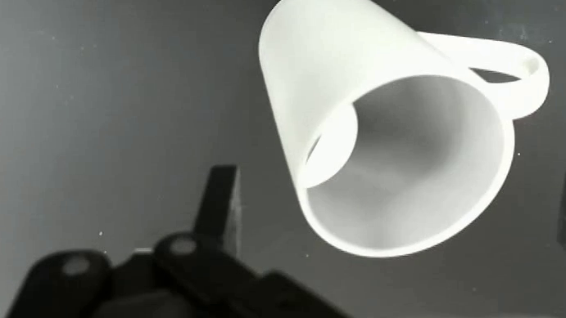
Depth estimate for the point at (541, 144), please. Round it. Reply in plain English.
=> Around 0.41 m.
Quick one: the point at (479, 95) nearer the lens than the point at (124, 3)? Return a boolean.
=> true
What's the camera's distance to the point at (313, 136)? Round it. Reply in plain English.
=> 0.21 m or so.
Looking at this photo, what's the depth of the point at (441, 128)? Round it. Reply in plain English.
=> Around 0.27 m.
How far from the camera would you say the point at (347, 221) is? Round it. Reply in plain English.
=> Roughly 0.25 m.
